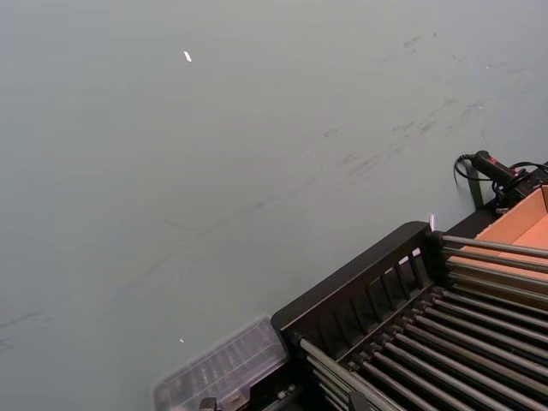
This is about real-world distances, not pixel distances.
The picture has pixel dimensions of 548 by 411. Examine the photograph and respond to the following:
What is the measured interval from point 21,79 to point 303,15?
29.3 centimetres

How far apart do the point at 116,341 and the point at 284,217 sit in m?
0.249

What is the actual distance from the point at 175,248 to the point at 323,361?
205 millimetres

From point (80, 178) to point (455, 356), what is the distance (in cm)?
40.5

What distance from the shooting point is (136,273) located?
38.7 centimetres

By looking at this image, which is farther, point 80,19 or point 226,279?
point 226,279

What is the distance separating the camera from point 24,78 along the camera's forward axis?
313mm

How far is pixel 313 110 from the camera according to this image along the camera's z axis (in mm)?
424

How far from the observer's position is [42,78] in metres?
0.317

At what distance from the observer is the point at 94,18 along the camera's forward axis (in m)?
0.318

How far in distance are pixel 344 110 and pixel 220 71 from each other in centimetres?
17.0

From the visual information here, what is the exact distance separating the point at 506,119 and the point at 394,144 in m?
0.256

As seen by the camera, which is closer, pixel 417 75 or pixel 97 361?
pixel 97 361

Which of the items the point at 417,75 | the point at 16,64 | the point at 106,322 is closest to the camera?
the point at 16,64

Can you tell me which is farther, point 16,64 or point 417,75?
point 417,75

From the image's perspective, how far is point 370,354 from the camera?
353 millimetres

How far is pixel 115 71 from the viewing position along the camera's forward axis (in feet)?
1.096

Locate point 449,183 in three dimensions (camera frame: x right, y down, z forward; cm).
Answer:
(28.1, -3.6, 55.2)

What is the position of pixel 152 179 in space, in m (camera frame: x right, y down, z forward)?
(-0.136, -0.029, 0.371)

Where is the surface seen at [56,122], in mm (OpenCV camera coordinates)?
(-216, -81, 330)

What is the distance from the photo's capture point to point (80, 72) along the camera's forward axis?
326mm

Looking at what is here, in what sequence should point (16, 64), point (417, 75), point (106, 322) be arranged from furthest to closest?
point (417, 75)
point (106, 322)
point (16, 64)

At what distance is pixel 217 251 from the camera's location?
0.414 metres
